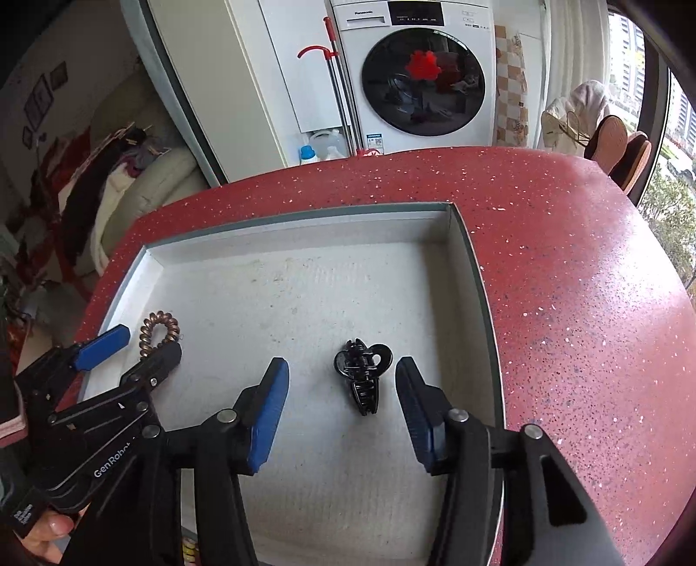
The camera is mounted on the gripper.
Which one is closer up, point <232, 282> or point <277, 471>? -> point <277, 471>
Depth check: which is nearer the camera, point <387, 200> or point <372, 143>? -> point <387, 200>
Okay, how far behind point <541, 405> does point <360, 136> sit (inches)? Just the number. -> 32
